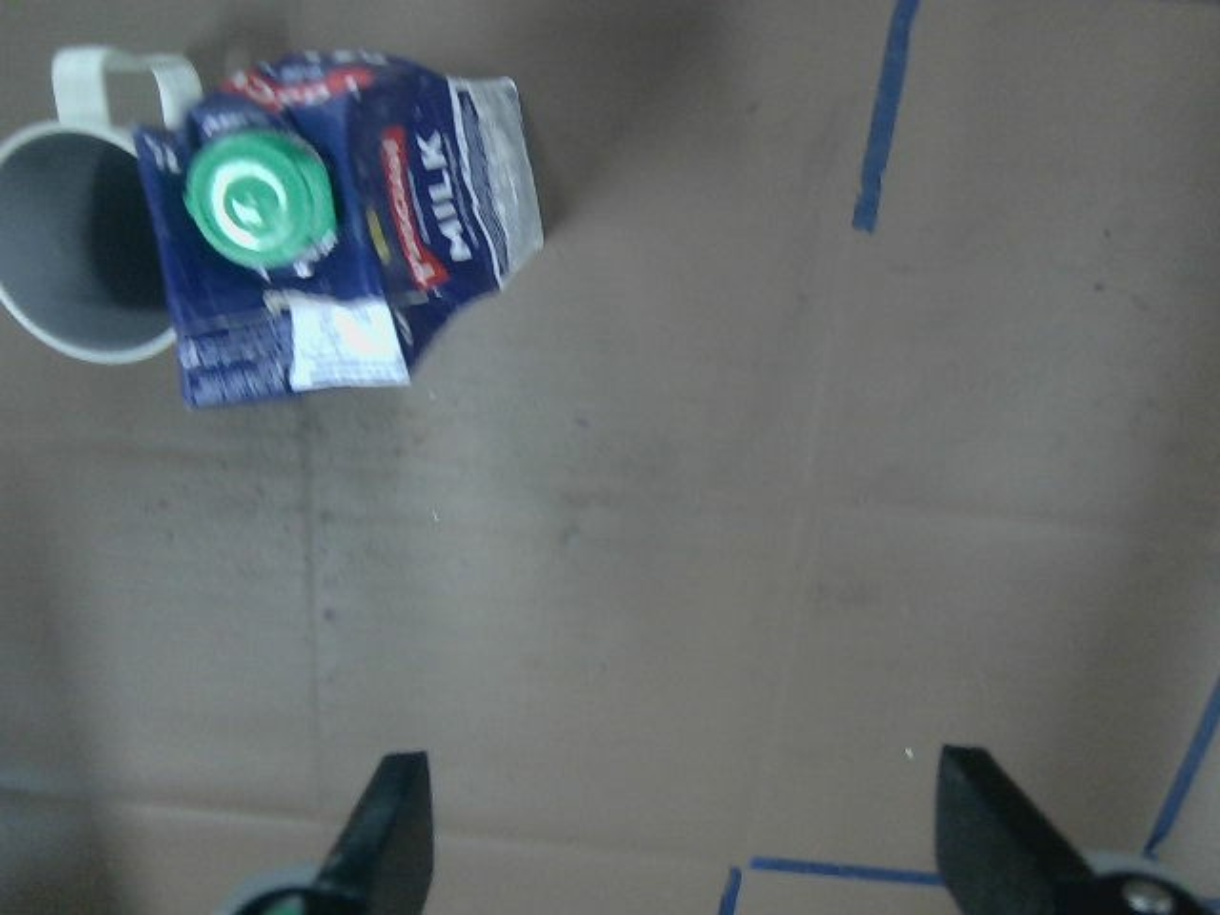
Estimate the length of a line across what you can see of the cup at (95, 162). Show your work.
Physical size ≈ 11.0 cm
Opposite edges: (74, 356), (109, 48)
Size in the image = sqrt((109 - 74)^2 + (356 - 48)^2) = 310 px
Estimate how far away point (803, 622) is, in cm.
46.8
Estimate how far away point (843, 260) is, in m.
0.40
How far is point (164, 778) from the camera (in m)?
0.52
